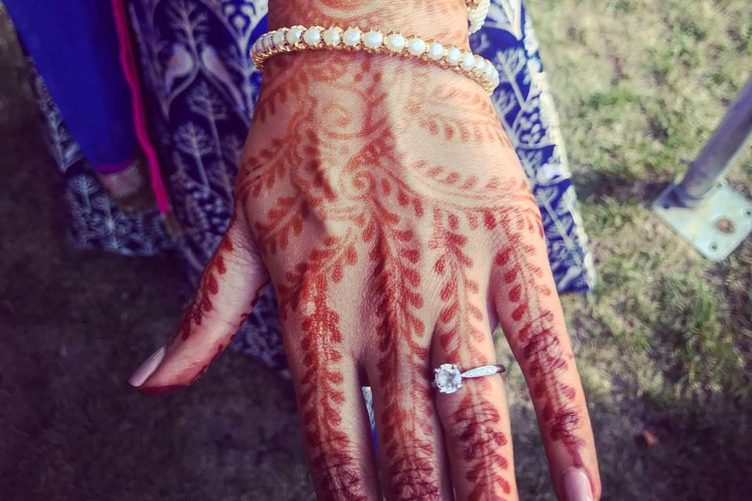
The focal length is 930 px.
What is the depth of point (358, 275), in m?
0.24
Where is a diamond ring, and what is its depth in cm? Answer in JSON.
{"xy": [456, 376], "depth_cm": 23.0}
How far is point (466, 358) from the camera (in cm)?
23.3
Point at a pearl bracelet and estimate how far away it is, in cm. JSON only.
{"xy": [375, 45], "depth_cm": 25.3}
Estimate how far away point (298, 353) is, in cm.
24.2
